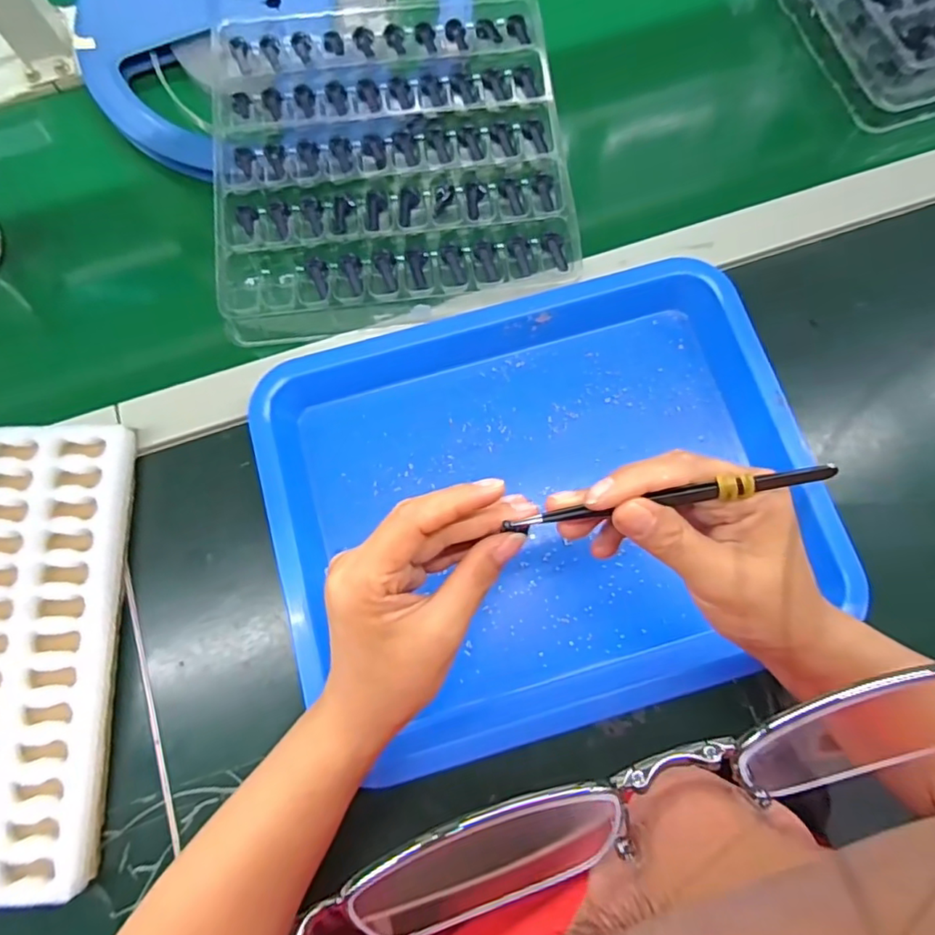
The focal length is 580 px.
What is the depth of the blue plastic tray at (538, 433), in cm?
37.0
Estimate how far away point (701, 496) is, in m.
0.242
